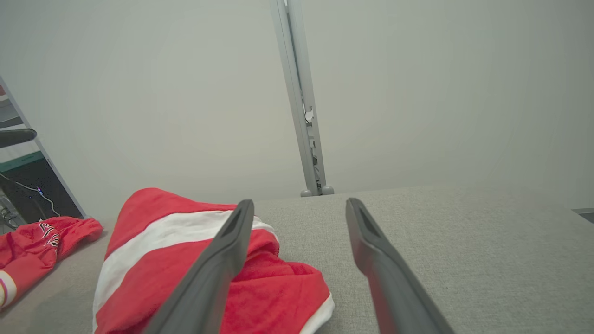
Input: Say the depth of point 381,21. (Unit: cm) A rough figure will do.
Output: I'd say 54 cm.
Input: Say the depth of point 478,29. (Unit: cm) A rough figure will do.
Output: I'd say 52 cm.
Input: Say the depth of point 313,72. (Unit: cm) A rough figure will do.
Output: I'd say 62 cm.
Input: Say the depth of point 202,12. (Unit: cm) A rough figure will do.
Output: I'd say 58 cm.
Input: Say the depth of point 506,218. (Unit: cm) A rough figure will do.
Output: I'd say 29 cm.
